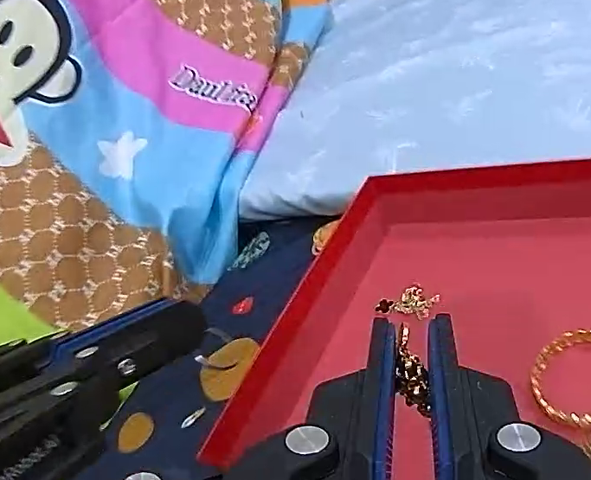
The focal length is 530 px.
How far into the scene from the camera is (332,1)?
0.88m

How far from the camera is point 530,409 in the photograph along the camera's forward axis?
24.8 cm

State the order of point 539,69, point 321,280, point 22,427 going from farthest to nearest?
point 539,69 → point 321,280 → point 22,427

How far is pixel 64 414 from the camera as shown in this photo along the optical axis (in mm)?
109

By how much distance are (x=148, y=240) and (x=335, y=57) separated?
13.88 inches

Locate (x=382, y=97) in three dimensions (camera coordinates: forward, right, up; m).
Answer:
(0.518, 0.085, 0.142)

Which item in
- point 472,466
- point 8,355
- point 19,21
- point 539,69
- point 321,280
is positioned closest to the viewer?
point 472,466

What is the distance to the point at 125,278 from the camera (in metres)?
0.48

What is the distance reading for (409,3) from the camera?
28.98 inches

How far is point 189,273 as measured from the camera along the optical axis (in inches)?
19.47

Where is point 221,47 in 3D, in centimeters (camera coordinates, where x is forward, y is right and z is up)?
(64.5, -10.1, 23.9)

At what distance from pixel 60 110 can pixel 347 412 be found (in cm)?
53.3

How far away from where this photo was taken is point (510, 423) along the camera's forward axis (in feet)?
0.27

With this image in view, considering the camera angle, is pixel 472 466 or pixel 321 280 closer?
pixel 472 466

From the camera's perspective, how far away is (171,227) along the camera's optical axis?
48.2 centimetres

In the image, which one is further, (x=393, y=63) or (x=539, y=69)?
(x=393, y=63)

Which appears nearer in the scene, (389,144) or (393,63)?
(389,144)

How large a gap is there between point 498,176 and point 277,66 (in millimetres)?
397

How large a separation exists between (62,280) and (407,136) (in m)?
0.33

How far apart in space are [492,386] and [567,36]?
0.49 m

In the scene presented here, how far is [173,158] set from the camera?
540 millimetres

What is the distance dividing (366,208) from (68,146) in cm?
32.6

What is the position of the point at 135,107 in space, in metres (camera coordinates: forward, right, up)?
(0.584, -0.188, 0.146)
